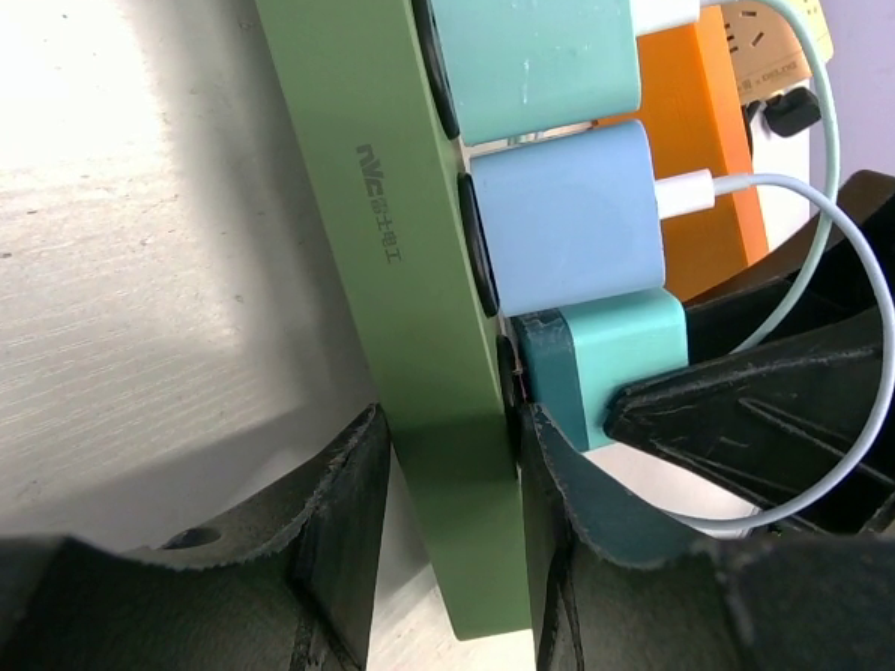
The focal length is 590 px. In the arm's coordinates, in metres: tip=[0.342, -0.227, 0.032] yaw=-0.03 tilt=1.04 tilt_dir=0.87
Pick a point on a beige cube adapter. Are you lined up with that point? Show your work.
Beige cube adapter: pixel (769, 62)
Going straight down, the gripper lands at: (455, 412)
Offset right in the picture ≈ 0.223 m
Offset up in the picture ≈ 0.141 m
Picture right, in the arm's axes = (cos(yaw), sin(yaw)) = (cos(-0.03), sin(-0.03)) = (1.000, -0.030)
Picture up, in the arm's axes = (-sin(yaw), cos(yaw)) = (0.030, 1.000)
Move = offset right × picture right + offset up × picture up = 0.223 × (1.000, -0.030) + 0.141 × (0.030, 1.000) = (0.227, 0.134) m
New position = tip + move = (0.342, -0.227) + (0.227, 0.134) = (0.569, -0.093) m
Distance to move = √(0.227² + 0.134²) = 0.264 m
Lined up (within 0.02 m)? 0.264 ≥ 0.02, so no
